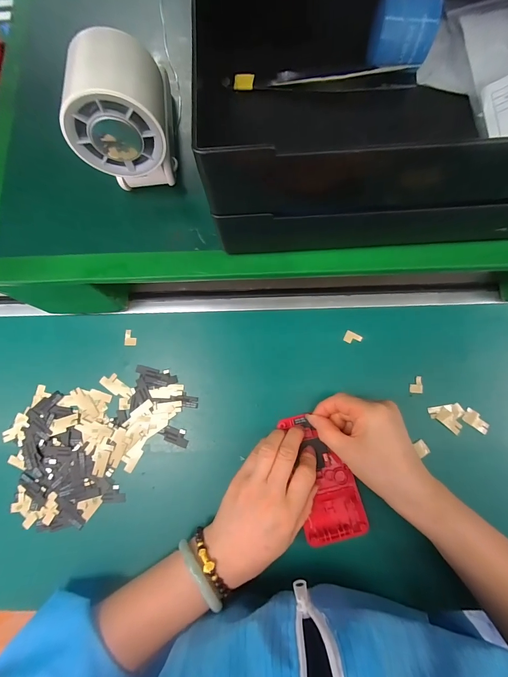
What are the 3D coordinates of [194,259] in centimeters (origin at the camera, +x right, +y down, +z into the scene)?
(-5.8, -7.7, 30.3)

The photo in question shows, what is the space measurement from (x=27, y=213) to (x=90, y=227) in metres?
0.055

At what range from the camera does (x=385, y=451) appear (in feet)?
0.875

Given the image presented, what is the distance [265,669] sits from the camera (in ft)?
0.626

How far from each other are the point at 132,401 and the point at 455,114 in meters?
0.372

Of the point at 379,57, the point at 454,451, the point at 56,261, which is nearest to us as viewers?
the point at 379,57

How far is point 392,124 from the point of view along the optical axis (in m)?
0.226

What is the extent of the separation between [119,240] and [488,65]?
0.968 feet

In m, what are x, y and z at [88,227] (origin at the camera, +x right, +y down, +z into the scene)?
(-0.146, -0.098, 0.274)

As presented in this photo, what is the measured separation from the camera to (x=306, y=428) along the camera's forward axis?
32.7 centimetres

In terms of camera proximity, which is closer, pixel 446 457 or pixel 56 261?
pixel 56 261

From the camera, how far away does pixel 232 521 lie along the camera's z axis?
0.276 m

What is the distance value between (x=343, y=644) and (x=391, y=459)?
13.0cm

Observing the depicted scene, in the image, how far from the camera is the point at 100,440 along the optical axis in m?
0.332

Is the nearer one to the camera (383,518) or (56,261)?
(56,261)

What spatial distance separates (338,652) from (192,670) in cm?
10.4

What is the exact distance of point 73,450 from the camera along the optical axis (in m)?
0.330

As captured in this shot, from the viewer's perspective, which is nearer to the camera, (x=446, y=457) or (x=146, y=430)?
(x=146, y=430)

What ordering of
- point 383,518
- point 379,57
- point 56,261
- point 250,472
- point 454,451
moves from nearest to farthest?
point 379,57 → point 56,261 → point 250,472 → point 383,518 → point 454,451

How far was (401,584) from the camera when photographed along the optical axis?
30.4 centimetres

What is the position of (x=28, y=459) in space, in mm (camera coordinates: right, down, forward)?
(-239, 129, 329)

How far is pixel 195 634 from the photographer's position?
240 millimetres

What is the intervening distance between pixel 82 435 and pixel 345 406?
277 mm
